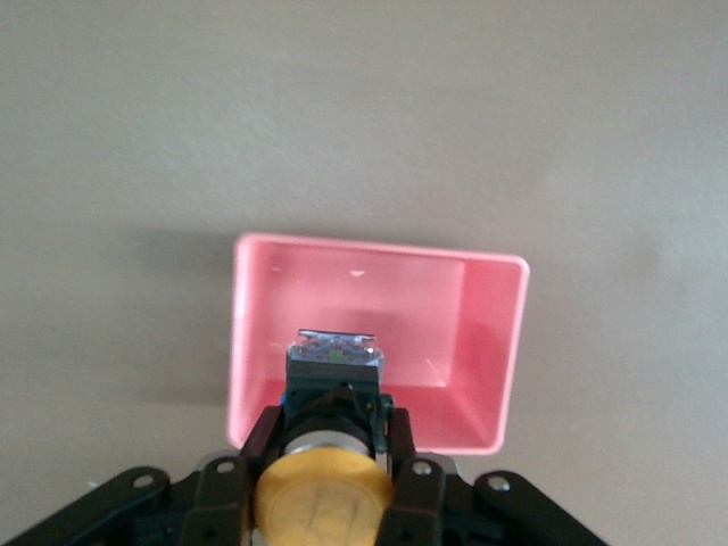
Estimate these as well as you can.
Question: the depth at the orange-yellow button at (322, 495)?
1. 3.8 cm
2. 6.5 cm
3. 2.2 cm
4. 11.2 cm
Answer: 4. 11.2 cm

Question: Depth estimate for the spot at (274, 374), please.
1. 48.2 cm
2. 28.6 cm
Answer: 2. 28.6 cm

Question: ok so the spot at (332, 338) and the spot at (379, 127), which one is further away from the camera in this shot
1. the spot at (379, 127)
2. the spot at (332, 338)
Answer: 1. the spot at (379, 127)

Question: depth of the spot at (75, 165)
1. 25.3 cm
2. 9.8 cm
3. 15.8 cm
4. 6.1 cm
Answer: 1. 25.3 cm

